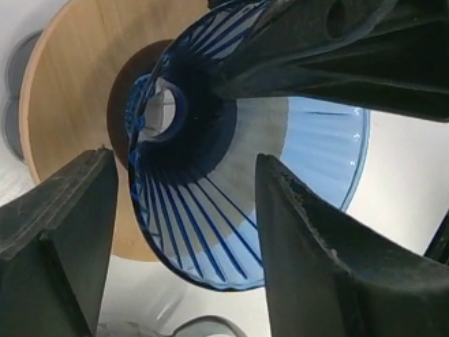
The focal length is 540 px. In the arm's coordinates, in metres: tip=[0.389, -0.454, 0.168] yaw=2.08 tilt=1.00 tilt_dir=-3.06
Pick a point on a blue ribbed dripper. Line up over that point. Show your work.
Blue ribbed dripper: pixel (194, 232)
Spot straight below the gripper: (103, 141)
Error right in the image ~ 0.023 m
Error up in the image ~ -0.030 m
Image right, in the arm's axes = (cos(yaw), sin(yaw)) = (cos(2.08), sin(2.08)) = (-0.487, 0.873)
Image up, in the arm's axes = (-sin(yaw), cos(yaw)) = (-0.873, -0.487)
Move = error right * image right + error up * image up = 0.023 * (-0.487, 0.873) + (-0.030) * (-0.873, -0.487) = (0.015, 0.035) m
New position = tip + move = (0.389, -0.454) + (0.015, 0.035) = (0.404, -0.419) m
Distance to move = sqrt(0.015**2 + 0.035**2) = 0.038 m
Already lined up (within 0.02 m)? 0.038 >= 0.02, so no
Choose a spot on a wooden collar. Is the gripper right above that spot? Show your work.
Wooden collar: pixel (78, 68)
Spot straight below the gripper: (103, 141)
Error right in the image ~ -0.010 m
Error up in the image ~ 0.027 m
Image right, in the arm's axes = (cos(yaw), sin(yaw)) = (cos(2.08), sin(2.08)) = (-0.487, 0.873)
Image up, in the arm's axes = (-sin(yaw), cos(yaw)) = (-0.873, -0.487)
Move = error right * image right + error up * image up = -0.010 * (-0.487, 0.873) + 0.027 * (-0.873, -0.487) = (-0.019, -0.022) m
New position = tip + move = (0.389, -0.454) + (-0.019, -0.022) = (0.370, -0.476) m
Distance to move = sqrt((-0.019)**2 + (-0.022)**2) = 0.029 m
Lined up (within 0.02 m)? 0.029 >= 0.02, so no
